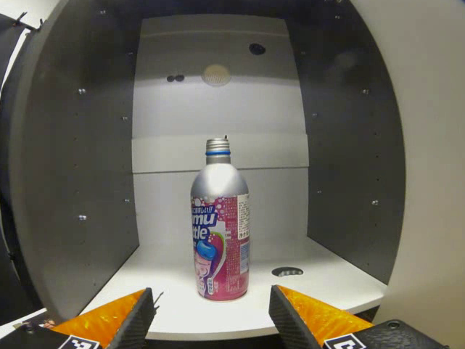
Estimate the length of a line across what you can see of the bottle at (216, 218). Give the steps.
True size ~ 5.6 cm
Opposite edges: (192, 218), (248, 218)
Size in pixels = 248 - 192 = 56 px
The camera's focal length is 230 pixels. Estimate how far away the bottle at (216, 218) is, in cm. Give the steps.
Distance = focal length * true size / size in pixels = 230 * 5.6 / 56 = 23.0 cm
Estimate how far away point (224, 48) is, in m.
0.424
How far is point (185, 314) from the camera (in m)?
0.204
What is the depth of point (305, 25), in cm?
33.4
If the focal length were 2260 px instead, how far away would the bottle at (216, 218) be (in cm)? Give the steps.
Distance = focal length * true size / size in pixels = 2260 * 5.6 / 56 = 226.0 cm
